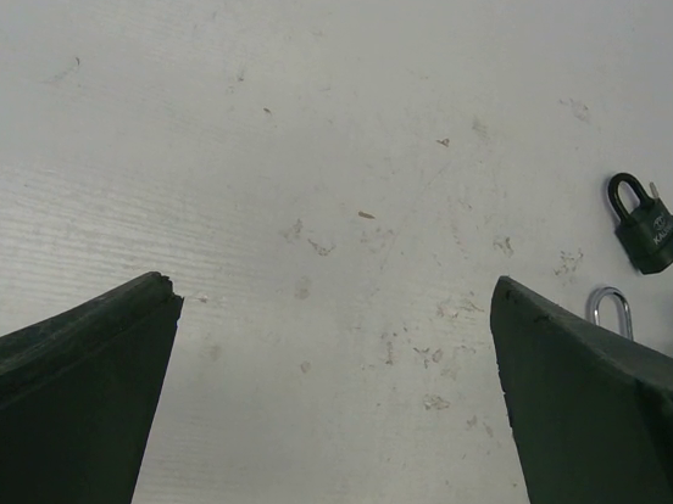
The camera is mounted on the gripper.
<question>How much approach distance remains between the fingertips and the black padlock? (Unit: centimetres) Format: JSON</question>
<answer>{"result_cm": 20.6}</answer>
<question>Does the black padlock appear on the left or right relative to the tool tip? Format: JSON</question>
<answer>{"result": "right"}</answer>
